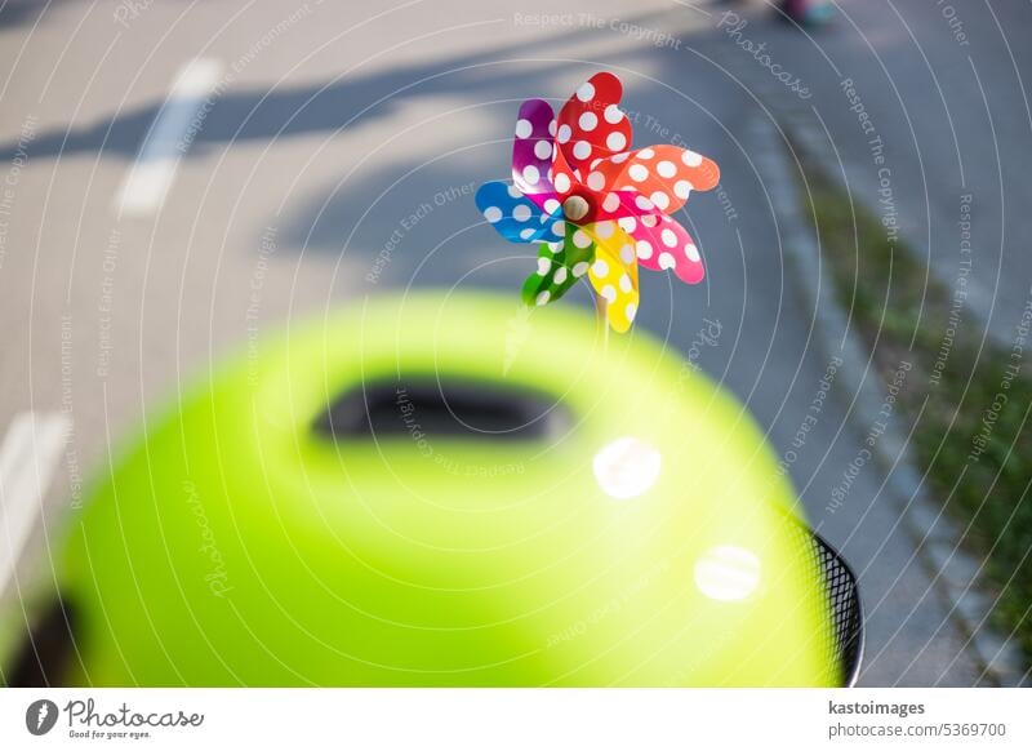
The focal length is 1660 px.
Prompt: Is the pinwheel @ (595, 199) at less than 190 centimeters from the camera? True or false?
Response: True.

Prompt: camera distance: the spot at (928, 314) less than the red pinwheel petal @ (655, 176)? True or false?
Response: False.

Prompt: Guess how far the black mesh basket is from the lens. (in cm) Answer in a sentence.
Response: The range from the camera to the black mesh basket is 90.0 centimeters.

